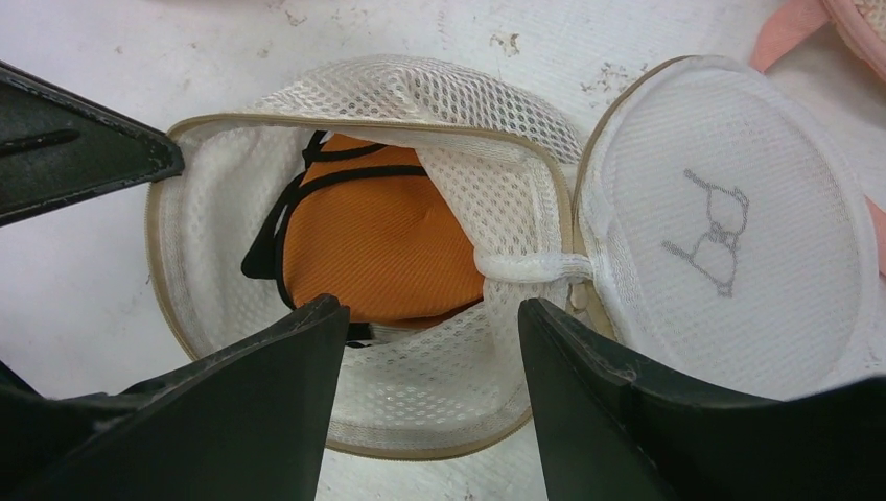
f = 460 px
how much further forward from fingertips to the bag at x=644, y=235
Use cm. Return JSON.
=> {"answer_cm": 3.8}
how much further forward from fingertips to the pink strap at x=779, y=26
Use cm. Return JSON.
=> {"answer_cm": 14.4}
left shift needed to align gripper with the bag at x=644, y=235? Return JSON.
=> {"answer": false}
Give the lateral move that would center the gripper on the pink strap at x=779, y=26. Use cm. Return JSON. Count left as positive.
=> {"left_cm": -17.1}
